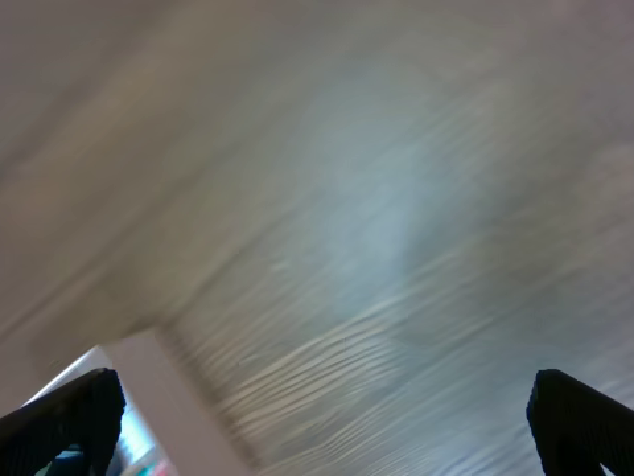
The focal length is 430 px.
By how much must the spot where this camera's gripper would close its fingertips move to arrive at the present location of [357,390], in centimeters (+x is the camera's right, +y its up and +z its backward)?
(3.9, -11.4, -32.2)

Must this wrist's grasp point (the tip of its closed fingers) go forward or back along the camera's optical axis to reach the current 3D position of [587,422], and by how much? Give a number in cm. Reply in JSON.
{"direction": "back", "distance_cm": 2.1}

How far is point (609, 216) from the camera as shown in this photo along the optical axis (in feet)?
1.155

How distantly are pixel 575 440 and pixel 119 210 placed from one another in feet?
1.609

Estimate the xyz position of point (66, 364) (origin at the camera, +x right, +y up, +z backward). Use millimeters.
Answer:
(-299, -151, -511)

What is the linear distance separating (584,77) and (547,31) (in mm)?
50

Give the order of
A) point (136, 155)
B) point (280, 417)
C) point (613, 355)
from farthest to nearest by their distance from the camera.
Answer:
point (136, 155) > point (280, 417) > point (613, 355)

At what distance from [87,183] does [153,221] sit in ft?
0.323

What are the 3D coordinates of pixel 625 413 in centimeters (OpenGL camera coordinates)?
(5.1, -2.9, -7.0)

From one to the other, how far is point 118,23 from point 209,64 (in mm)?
124

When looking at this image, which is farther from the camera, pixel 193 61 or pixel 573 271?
pixel 193 61

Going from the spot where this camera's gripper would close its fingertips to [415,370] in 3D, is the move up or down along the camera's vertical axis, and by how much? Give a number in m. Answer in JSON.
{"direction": "down", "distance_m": 0.090}

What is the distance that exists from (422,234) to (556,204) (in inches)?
4.55

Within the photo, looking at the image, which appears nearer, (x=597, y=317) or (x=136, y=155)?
(x=597, y=317)

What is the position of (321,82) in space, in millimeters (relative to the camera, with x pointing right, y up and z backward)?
(5, 150, -412)

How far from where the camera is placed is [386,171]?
0.400m

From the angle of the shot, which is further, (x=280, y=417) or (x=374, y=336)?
(x=280, y=417)

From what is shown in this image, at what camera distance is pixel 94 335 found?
498 mm

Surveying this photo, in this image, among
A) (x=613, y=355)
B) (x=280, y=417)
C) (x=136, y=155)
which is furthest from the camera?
(x=136, y=155)

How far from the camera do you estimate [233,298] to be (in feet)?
1.471

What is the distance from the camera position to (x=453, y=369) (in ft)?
1.285

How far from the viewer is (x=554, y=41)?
0.356 m

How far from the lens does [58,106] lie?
497 millimetres

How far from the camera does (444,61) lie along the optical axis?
38.1 cm

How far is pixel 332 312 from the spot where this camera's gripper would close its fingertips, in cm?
32.8

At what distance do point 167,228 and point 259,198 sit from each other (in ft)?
0.369

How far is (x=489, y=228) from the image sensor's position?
37.8 cm
